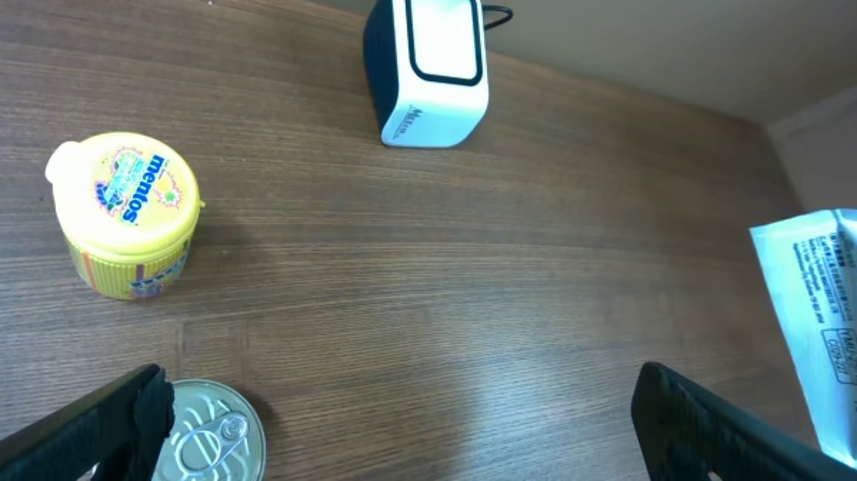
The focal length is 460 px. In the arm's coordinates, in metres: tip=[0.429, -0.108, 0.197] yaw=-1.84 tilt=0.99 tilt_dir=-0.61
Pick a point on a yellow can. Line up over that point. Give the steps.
Yellow can: at (127, 203)
Going straight down, the gripper lands at: (245, 423)
Error right in the image ≈ -0.070 m
Error up in the image ≈ 0.078 m
Image right, in the arm's axes = (cos(yaw), sin(yaw)) = (cos(-1.84), sin(-1.84)) = (-0.266, -0.964)
Image up, in the arm's axes = (-sin(yaw), cos(yaw)) = (0.964, -0.266)
Move = error right × image right + error up × image up = -0.070 × (-0.266, -0.964) + 0.078 × (0.964, -0.266) = (0.094, 0.047) m
Goal = tip + move = (0.429, -0.108) + (0.094, 0.047) = (0.523, -0.061) m
Distance to move = √(0.094² + 0.047²) = 0.105 m
Lined up already (within 0.02 m)? 0.105 ≥ 0.02, so no
